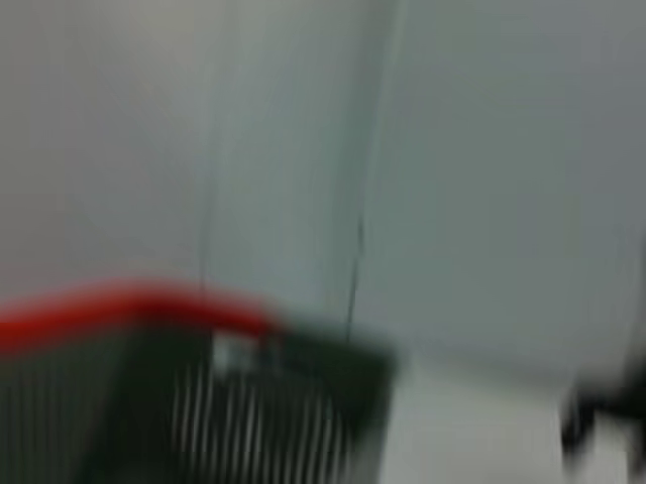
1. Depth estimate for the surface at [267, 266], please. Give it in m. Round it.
About 0.74 metres.
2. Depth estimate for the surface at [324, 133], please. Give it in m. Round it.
About 0.79 metres.
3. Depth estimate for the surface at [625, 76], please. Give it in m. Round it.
About 0.77 metres.
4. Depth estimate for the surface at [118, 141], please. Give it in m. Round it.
About 0.49 metres.
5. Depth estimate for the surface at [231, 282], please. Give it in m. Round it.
About 0.69 metres.
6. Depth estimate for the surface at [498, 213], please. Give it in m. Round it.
About 0.87 metres.
